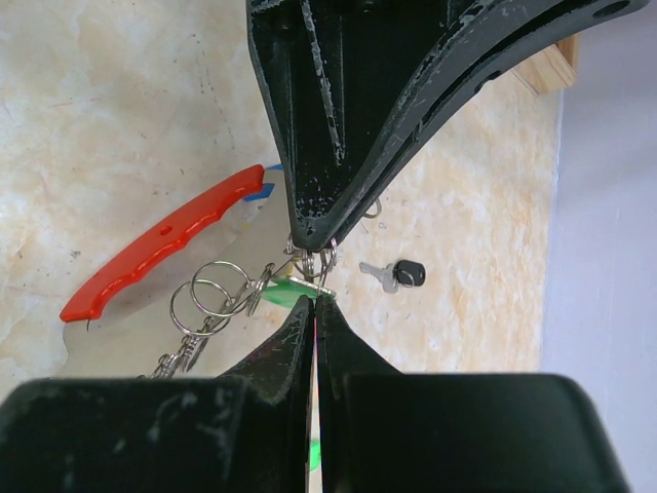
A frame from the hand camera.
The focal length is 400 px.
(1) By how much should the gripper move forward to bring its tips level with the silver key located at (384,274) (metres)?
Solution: 0.129m
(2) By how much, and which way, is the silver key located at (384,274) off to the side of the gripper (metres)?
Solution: right: 0.053m
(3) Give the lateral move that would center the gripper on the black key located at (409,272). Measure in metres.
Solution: right: 0.077m
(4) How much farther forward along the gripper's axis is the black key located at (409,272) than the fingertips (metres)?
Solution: 0.138m
